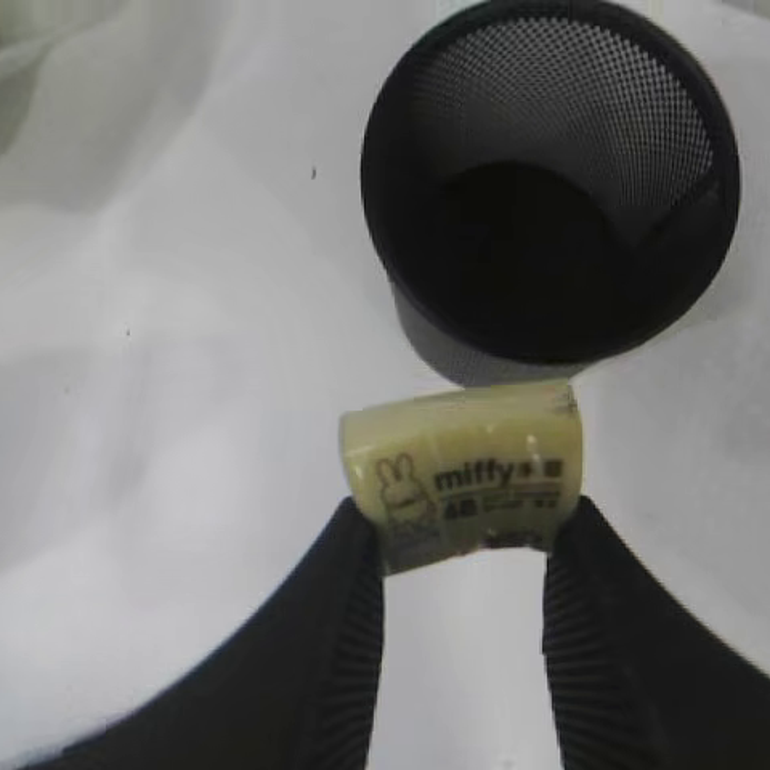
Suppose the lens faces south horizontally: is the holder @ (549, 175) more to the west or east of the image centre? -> West.
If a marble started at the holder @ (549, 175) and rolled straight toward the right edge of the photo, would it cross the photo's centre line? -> No.
